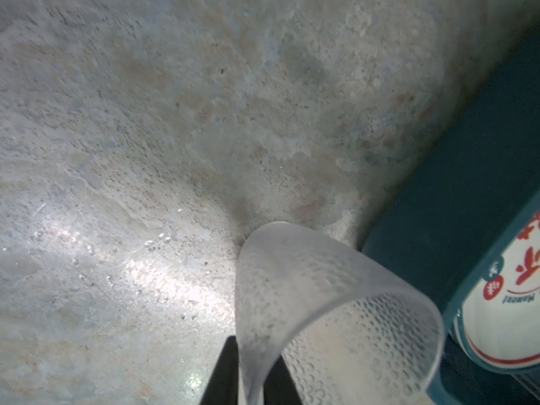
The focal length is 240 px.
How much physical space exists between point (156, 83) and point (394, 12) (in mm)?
126

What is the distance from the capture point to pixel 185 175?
12.3cm

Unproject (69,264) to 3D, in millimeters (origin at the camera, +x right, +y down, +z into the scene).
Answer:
(-103, 30, 116)

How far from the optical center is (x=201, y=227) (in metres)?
0.134

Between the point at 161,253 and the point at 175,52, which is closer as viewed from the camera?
the point at 175,52

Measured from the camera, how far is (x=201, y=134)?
0.120 meters

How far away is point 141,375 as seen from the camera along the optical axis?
147 millimetres

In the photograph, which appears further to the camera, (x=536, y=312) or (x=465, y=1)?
(x=536, y=312)

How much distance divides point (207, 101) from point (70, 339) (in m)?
0.143

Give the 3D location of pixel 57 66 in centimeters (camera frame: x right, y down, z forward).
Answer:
(-8.7, -5.2, 9.4)

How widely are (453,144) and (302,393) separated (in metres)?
0.142

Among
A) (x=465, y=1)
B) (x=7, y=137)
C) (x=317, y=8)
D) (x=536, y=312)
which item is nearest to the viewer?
(x=7, y=137)

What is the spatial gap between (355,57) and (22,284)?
20.3 centimetres

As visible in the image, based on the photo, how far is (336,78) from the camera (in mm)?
135

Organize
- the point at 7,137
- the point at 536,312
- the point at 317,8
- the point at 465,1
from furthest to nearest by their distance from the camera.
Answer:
the point at 536,312, the point at 465,1, the point at 317,8, the point at 7,137

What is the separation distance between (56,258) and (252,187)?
0.104m

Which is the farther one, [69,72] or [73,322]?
[73,322]

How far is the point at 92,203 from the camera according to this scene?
112 millimetres

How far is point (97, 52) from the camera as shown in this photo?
0.098 metres

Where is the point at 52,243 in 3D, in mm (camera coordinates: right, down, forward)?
(-107, 19, 111)

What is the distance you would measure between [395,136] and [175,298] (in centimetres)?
16.1

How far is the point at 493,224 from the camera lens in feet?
0.330

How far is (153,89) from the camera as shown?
0.108 meters
